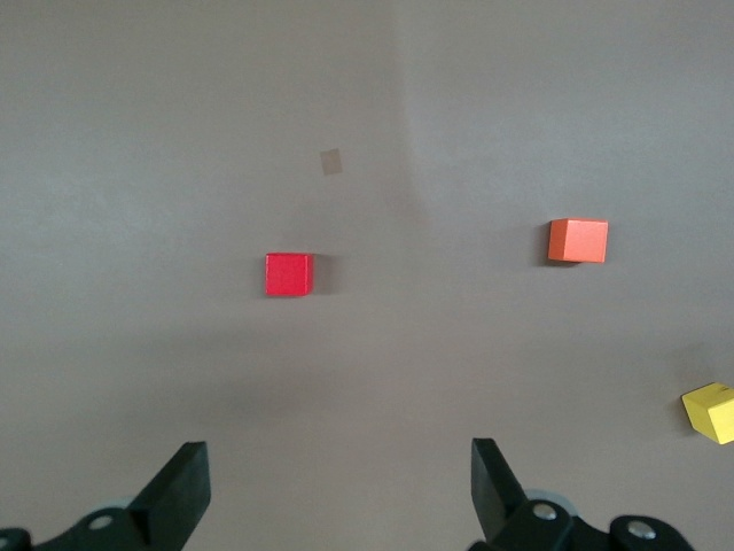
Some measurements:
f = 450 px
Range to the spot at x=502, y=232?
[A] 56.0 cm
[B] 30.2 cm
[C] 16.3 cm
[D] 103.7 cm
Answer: A
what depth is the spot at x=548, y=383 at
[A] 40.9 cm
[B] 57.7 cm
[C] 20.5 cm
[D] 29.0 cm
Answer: B
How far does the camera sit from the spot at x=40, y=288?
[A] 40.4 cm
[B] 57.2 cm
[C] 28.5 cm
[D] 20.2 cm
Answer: B
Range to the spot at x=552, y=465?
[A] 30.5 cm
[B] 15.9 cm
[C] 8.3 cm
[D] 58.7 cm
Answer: D
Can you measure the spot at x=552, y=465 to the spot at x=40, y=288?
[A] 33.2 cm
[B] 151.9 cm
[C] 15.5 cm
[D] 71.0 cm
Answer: D
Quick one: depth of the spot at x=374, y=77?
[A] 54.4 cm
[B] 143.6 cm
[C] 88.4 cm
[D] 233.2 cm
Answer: A
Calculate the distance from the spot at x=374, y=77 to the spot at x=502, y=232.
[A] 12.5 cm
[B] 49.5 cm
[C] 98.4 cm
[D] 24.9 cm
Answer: D
